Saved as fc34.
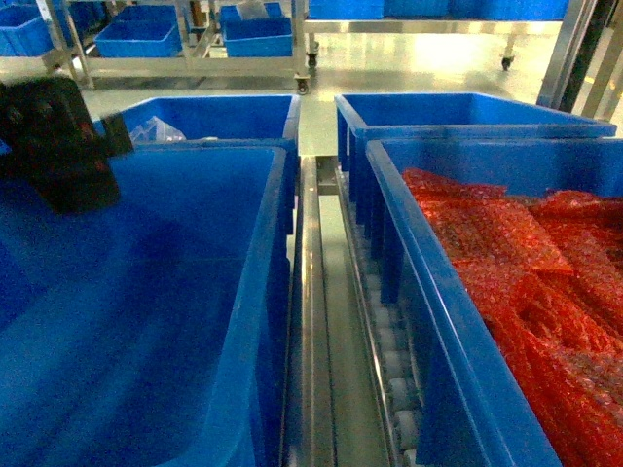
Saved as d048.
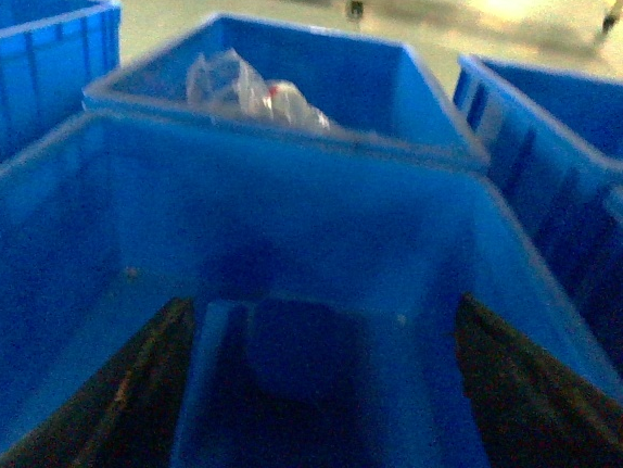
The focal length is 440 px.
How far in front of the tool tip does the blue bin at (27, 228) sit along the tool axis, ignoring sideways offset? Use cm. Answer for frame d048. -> 15.5 centimetres.
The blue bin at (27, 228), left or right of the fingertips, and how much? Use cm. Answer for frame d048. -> Left: 16.6 centimetres.
